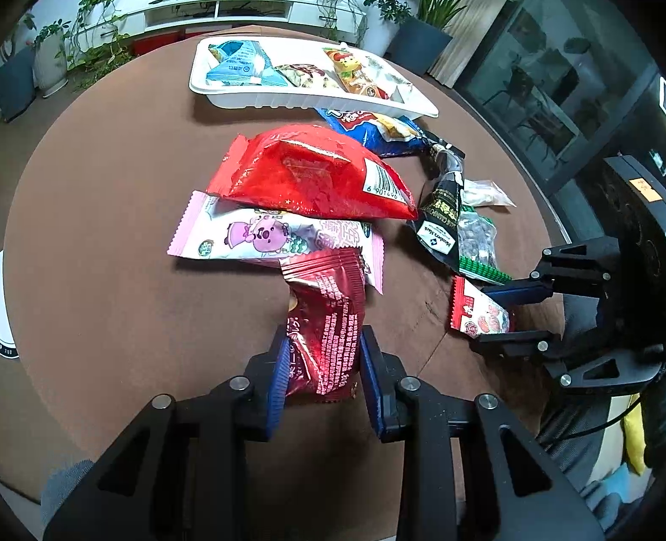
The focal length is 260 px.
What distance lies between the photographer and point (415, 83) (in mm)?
398

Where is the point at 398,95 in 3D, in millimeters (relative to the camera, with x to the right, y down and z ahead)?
(79, -208, 256)

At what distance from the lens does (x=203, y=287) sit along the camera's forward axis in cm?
13.5

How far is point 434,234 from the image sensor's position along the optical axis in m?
0.170

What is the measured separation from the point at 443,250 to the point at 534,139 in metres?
2.911

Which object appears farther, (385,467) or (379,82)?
(379,82)

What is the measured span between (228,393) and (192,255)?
0.083 metres

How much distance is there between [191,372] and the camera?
113 mm

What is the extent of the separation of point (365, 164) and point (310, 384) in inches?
4.63

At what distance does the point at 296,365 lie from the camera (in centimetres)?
11.1

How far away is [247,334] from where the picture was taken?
0.432 feet

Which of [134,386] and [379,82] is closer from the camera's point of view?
[134,386]

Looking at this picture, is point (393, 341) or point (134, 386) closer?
point (134, 386)

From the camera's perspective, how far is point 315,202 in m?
0.141

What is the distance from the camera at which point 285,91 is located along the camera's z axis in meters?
0.189

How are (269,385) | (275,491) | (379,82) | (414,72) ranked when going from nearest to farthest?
(269,385) < (275,491) < (379,82) < (414,72)

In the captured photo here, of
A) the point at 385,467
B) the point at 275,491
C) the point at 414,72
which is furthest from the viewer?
the point at 414,72

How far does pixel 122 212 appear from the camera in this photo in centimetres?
13.4

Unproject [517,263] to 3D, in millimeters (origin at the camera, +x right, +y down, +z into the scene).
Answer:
(209, -8, 243)

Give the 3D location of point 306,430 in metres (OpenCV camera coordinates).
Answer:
(-0.013, 0.084, 0.118)

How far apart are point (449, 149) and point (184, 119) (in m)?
0.259

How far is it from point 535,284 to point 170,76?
17.56 inches

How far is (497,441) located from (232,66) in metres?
0.316
